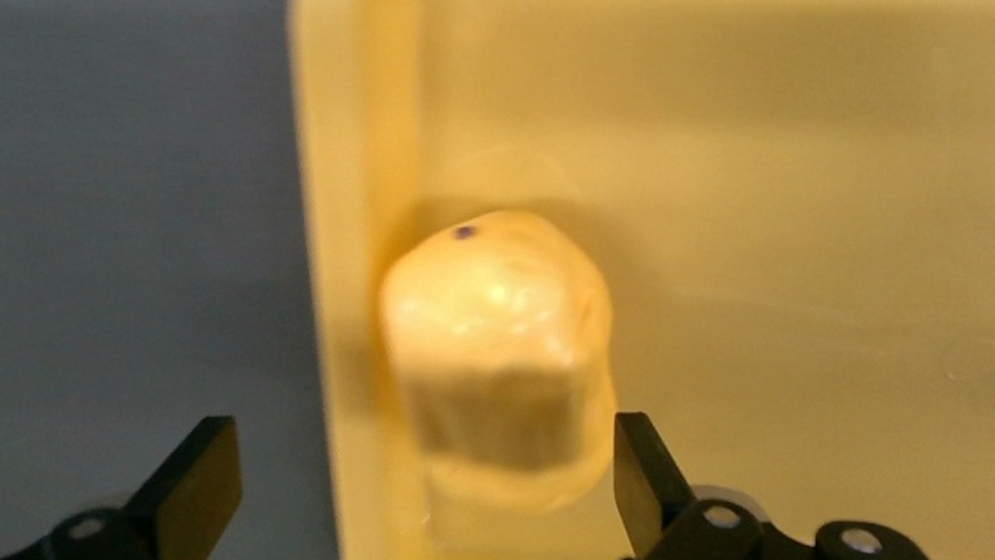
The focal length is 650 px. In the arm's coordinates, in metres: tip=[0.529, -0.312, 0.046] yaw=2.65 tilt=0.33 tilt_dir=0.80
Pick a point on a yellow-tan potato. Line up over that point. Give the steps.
Yellow-tan potato: at (497, 349)
Going straight down, the gripper lands at: (432, 437)
Offset right in the picture ≈ 0.018 m
Offset up in the picture ≈ 0.030 m
Picture right, in the arm's axes = (cos(yaw), sin(yaw)) = (cos(2.65), sin(2.65)) = (-0.882, 0.472)
Picture up, in the arm's axes = (-sin(yaw), cos(yaw)) = (-0.472, -0.882)
Move = offset right × picture right + offset up × picture up = 0.018 × (-0.882, 0.472) + 0.030 × (-0.472, -0.882) = (-0.030, -0.018) m
Target = tip + move = (0.529, -0.312) + (-0.030, -0.018) = (0.499, -0.330) m
Distance to move = √((-0.030)² + (-0.018)²) = 0.035 m
Already lined up (within 0.02 m)? 0.035 ≥ 0.02, so no
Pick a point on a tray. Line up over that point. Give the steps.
Tray: at (764, 107)
Going straight down, the gripper lands at: (432, 437)
Offset right in the picture ≈ 0.085 m
Offset up in the picture ≈ 0.080 m
Picture right, in the arm's axes = (cos(yaw), sin(yaw)) = (cos(2.65), sin(2.65)) = (-0.882, 0.472)
Picture up, in the arm's axes = (-sin(yaw), cos(yaw)) = (-0.472, -0.882)
Move = offset right × picture right + offset up × picture up = 0.085 × (-0.882, 0.472) + 0.080 × (-0.472, -0.882) = (-0.113, -0.030) m
Target = tip + move = (0.529, -0.312) + (-0.113, -0.030) = (0.416, -0.342) m
Distance to move = √((-0.113)² + (-0.030)²) = 0.117 m
Already lined up (within 0.02 m)? 0.117 ≥ 0.02, so no
